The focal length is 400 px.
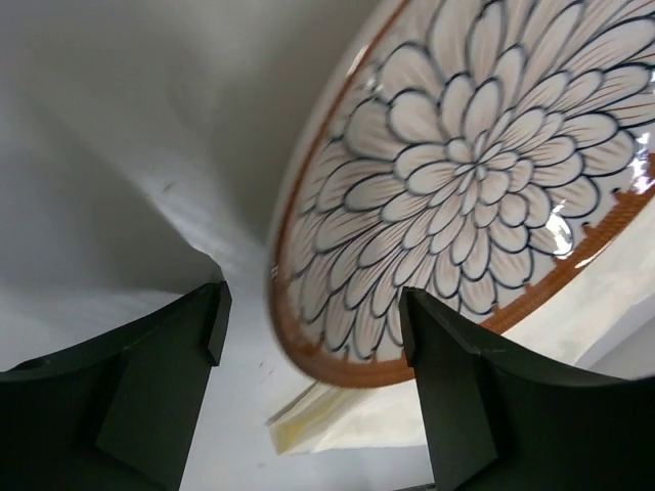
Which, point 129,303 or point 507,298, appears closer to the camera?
point 129,303

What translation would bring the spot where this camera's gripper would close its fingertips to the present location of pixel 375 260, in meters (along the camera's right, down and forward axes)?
(0.027, -0.012, 0.030)

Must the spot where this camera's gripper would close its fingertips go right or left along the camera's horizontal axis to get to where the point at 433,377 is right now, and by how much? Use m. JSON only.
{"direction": "right", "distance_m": 0.036}

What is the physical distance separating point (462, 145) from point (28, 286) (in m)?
0.16

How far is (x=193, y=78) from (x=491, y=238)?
0.17m

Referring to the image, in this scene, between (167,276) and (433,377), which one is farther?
(167,276)

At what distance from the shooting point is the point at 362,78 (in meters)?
0.12

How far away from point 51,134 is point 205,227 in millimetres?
48

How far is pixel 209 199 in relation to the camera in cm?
12.2

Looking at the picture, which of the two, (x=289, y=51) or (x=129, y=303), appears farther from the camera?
(x=129, y=303)

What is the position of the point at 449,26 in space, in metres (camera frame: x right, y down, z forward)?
(0.037, -0.068, 0.122)

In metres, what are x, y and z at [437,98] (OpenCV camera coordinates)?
(0.038, -0.052, 0.140)

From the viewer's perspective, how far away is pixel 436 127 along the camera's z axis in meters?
0.15

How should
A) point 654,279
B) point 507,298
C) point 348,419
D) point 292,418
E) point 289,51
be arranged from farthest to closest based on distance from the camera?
point 654,279 → point 348,419 → point 292,418 → point 507,298 → point 289,51

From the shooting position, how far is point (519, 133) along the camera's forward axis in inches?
6.93

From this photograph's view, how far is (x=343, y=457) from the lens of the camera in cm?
36.5

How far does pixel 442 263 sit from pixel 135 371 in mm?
161

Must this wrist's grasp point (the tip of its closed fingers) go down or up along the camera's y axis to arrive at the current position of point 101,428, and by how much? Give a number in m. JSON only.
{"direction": "down", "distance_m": 0.017}

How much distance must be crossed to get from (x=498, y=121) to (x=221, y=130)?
115mm

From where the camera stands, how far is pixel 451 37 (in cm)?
12.5

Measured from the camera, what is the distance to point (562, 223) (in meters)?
0.22

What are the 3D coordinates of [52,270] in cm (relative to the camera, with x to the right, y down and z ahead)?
(-7.7, 0.6, 11.2)

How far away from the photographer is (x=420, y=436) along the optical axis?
42.6cm

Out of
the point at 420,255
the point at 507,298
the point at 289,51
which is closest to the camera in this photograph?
the point at 289,51

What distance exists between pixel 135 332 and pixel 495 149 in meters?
0.16

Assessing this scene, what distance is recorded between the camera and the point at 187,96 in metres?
0.10

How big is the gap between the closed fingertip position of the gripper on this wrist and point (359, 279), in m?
0.04
